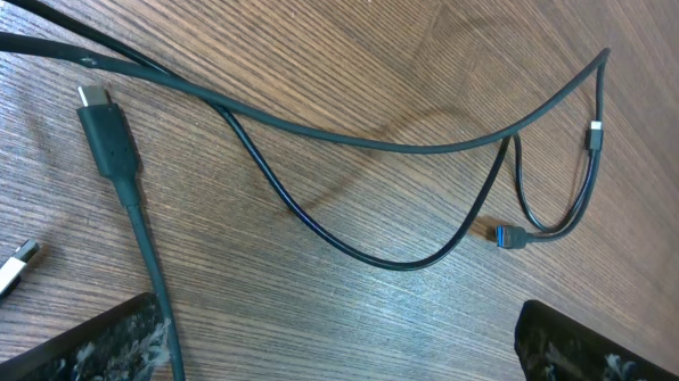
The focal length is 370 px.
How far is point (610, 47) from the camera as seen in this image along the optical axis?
11.04 inches

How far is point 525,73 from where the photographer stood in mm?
234

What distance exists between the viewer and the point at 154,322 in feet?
0.305

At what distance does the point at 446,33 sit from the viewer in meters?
0.198

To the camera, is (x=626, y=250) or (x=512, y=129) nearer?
(x=512, y=129)

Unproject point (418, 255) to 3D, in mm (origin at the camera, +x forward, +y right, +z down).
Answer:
(204, 44, 36)

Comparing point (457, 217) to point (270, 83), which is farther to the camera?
point (457, 217)

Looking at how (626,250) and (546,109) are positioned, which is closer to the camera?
(546,109)

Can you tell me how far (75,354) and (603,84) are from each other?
34.9 cm

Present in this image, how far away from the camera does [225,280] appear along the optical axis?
15.3 centimetres

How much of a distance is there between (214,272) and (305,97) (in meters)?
0.084

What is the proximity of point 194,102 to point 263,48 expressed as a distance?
0.120ft

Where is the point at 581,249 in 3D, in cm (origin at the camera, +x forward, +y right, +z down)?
(28.7, 19.1, 4.7)

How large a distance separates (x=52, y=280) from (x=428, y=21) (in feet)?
0.651

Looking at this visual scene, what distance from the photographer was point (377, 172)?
18.5 cm

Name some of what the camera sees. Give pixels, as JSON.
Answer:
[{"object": "cables", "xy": [371, 143]}]

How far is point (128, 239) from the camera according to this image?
135 mm

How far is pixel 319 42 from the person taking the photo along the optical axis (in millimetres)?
163
